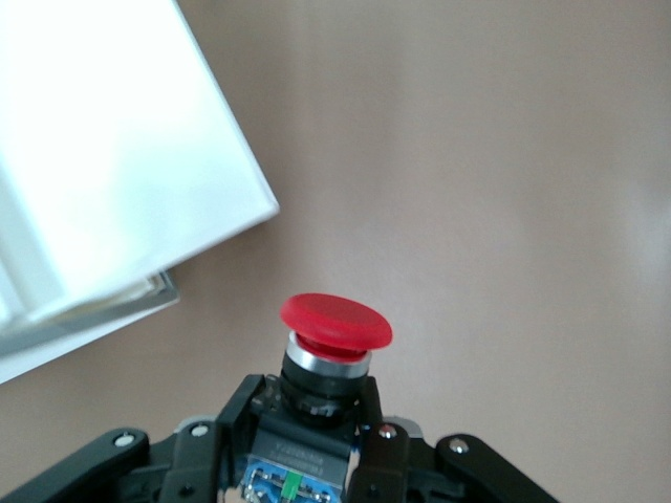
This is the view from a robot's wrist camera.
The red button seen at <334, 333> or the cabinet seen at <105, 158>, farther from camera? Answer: the cabinet
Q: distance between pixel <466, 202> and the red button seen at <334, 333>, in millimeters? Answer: 344 millimeters
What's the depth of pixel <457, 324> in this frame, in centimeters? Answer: 43.4 centimeters
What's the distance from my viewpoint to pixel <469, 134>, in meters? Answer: 0.434 meters
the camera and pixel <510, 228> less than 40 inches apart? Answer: yes
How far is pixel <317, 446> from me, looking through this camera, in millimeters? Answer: 133 millimeters
